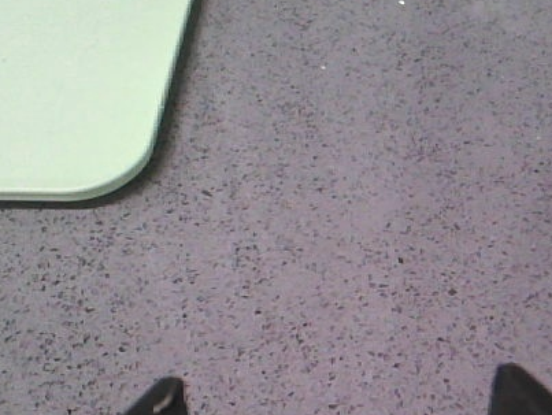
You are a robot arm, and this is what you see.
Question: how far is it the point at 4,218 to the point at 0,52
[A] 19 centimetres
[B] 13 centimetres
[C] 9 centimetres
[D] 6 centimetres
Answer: B

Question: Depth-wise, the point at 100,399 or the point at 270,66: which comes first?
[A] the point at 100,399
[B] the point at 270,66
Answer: A

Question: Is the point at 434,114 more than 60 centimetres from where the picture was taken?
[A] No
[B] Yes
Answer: A

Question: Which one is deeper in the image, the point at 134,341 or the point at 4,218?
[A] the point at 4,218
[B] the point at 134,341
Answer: A

